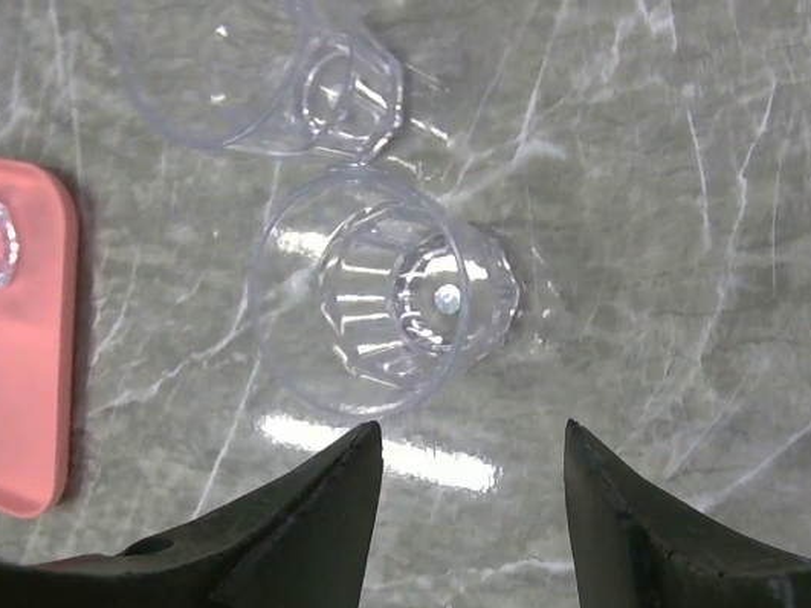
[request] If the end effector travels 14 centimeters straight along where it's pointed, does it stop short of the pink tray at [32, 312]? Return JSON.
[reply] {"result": true}
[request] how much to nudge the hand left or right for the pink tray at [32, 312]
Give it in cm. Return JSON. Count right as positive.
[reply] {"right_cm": -28.3}
